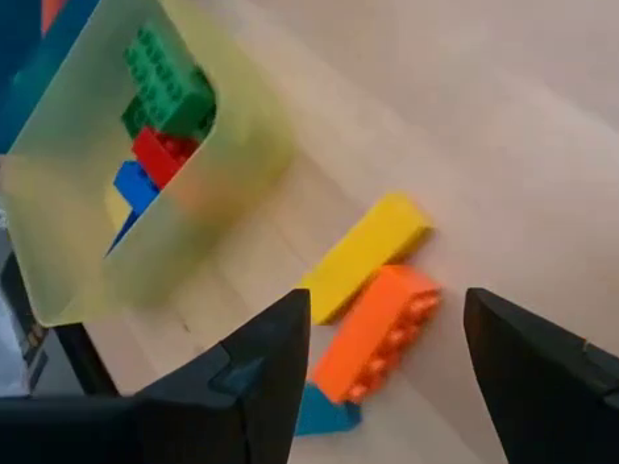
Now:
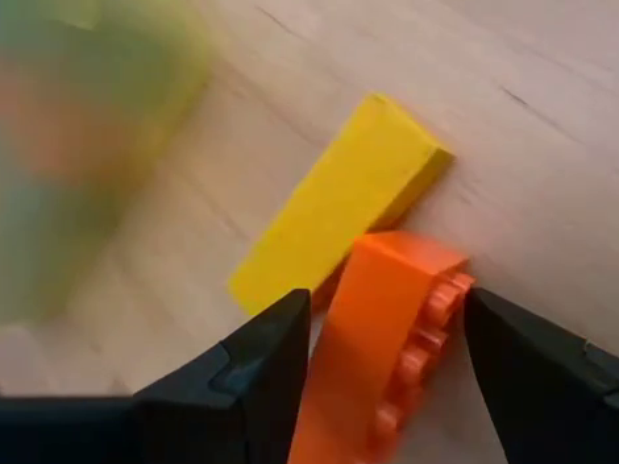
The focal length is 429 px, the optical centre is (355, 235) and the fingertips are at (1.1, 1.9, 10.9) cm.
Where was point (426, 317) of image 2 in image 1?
[407, 315]
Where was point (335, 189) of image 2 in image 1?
[365, 242]
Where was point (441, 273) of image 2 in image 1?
[418, 292]
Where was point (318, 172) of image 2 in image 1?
[357, 231]
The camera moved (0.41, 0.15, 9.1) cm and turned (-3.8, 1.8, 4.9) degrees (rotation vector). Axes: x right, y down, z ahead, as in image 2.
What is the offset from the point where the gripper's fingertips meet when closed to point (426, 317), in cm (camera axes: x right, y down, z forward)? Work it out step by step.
In image 1: (407, 315)
Lens distortion: small
Without the rotation = (407, 315) rotated by (3.8, -1.8, -4.9) degrees = (398, 282)
Shift in y = 282 - 317 = -35 px
Pixels from centre = 282 - 235 = 47 px
Depth = (focal length · move down - pixels from centre · move ahead) / shift = (429 · 0.15 - 47 · 9.1) / (-35) = (64.35 - 427.7) / (-35) = -363.35 / (-35) = 10.4 cm
Right of the camera = (x - centre x) · depth / focal length = (426 - 355) · 10.4 / 429 = 1.7 cm
Down from the camera = (y - centre y) · depth / focal length = (317 - 235) · 10.4 / 429 = 2.0 cm
From the fingertips = (right, down, depth) - fingertips = (1.7, 2.0, 10.4) - (1.1, 1.9, 10.9) = (0.6, 0.1, -0.5) cm
Is that point where the fingertips would close? yes
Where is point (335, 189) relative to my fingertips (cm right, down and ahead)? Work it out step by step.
In image 1: (365, 242)
Lens distortion: small
Without the rotation = (365, 242) rotated by (3.8, -1.8, -4.9) degrees = (351, 213)
Shift in y = 213 - 189 = 24 px
Pixels from centre = 213 - 235 = -22 px
Depth = (focal length · move down - pixels from centre · move ahead) / shift = (429 · 0.15 - (-22) · 9.1) / 24 = (64.35 - (-200.2)) / 24 = 264.55 / 24 = 11.0 cm
Right of the camera = (x - centre x) · depth / focal length = (335 - 355) · 11.0 / 429 = -0.5 cm
Down from the camera = (y - centre y) · depth / focal length = (189 - 235) · 11.0 / 429 = -1.2 cm
From the fingertips = (right, down, depth) - fingertips = (-0.5, -1.2, 11.0) - (1.1, 1.9, 10.9) = (-1.6, -3.1, 0.1) cm
Is that point where the fingertips would close? no
